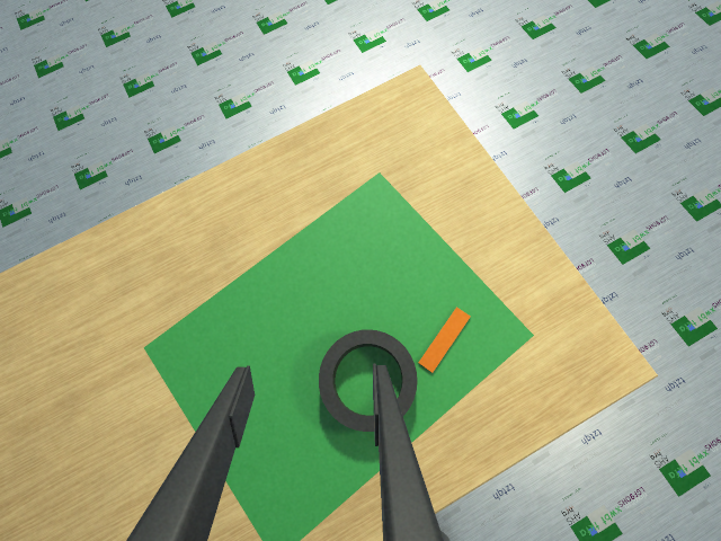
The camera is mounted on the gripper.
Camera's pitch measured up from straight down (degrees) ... 18
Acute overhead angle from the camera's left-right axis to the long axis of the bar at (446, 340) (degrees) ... 53
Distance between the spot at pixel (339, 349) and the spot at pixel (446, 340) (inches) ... 5
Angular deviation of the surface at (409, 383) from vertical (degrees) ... 90
